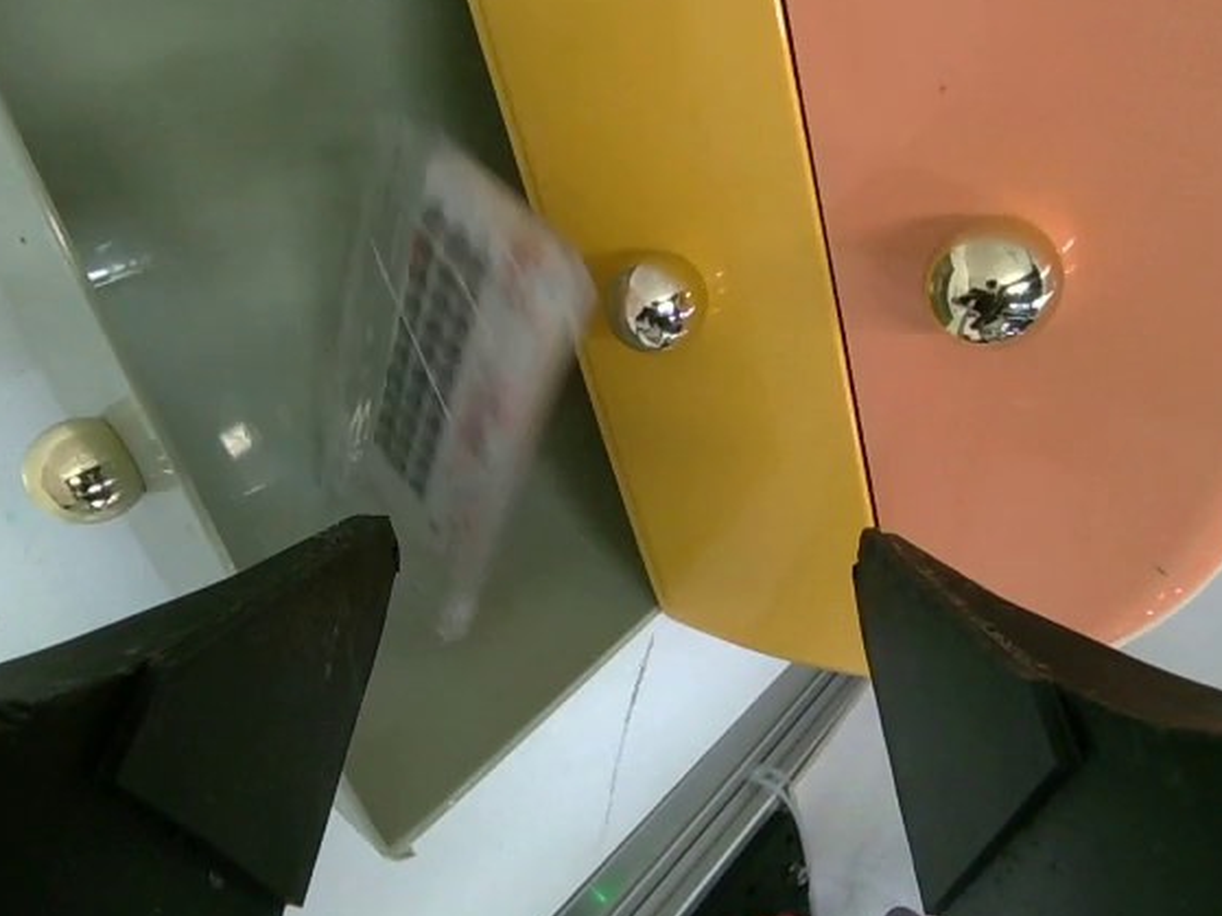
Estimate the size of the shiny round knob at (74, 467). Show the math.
Actual span ≈ 2.2 cm
Opposite edges: (51, 430), (107, 519)
Span in the image = sqrt((107 - 51)^2 + (519 - 430)^2) = 105 px
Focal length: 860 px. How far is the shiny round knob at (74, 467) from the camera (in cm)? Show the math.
Distance = focal length * actual span / span in the image = 860 * 2.2 / 105 = 18.0 cm
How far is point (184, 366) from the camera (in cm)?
24.7
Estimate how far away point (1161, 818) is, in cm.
6.0
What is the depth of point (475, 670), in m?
0.234
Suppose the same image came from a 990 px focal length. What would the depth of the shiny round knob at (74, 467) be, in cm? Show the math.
Distance = focal length * actual span / span in the image = 990 * 2.2 / 105 = 20.7 cm
